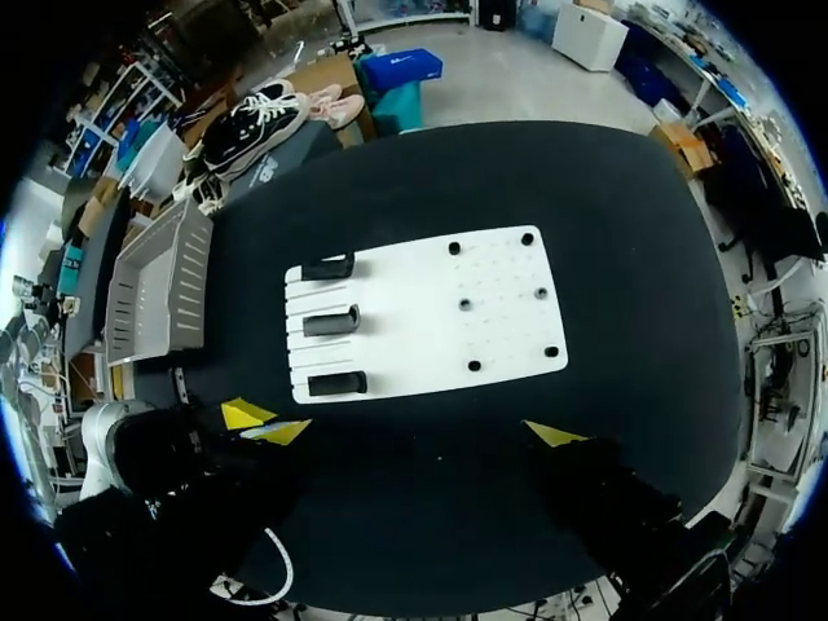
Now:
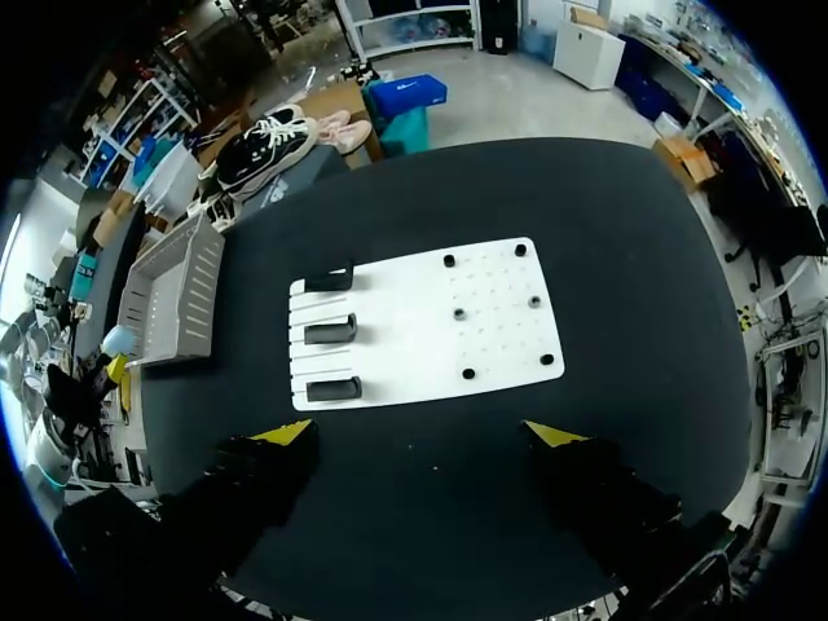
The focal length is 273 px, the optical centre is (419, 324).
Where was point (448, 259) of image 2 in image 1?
[453, 246]
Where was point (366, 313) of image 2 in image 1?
[368, 302]
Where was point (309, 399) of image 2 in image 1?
[311, 393]
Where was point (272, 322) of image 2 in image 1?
[267, 312]
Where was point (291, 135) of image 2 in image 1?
[281, 111]
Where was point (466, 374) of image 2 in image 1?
[471, 366]
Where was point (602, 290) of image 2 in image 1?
[606, 282]
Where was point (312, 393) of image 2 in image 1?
[313, 388]
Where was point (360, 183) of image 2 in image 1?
[356, 164]
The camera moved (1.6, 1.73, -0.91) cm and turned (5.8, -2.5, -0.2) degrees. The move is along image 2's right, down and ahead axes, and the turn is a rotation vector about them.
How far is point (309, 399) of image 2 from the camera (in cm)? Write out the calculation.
Same point in image 1: (311, 393)
Lens distortion: too large to triangulate
Depth: about 25.8 cm
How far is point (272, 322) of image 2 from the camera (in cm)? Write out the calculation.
Same point in image 1: (267, 312)
Lens distortion: too large to triangulate
Depth: about 32.3 cm
